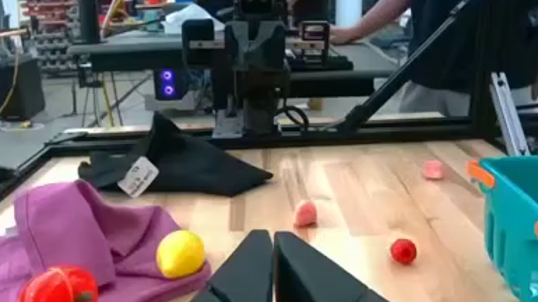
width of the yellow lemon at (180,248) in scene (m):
0.04
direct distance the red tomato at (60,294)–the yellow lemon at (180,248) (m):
0.11
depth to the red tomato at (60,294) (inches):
13
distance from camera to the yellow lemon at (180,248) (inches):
16
